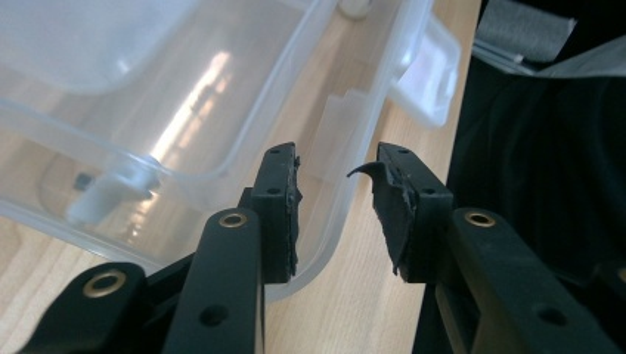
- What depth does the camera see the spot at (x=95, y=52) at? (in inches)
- approximately 9.6 inches
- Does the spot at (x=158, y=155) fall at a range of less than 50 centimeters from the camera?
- yes
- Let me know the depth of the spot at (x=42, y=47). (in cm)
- approximately 23.9 centimeters
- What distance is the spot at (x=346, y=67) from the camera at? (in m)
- approximately 0.277 meters
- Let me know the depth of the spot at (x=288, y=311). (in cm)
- approximately 19.7 centimeters
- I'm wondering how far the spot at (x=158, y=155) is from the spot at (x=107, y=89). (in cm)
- approximately 6.8 centimeters
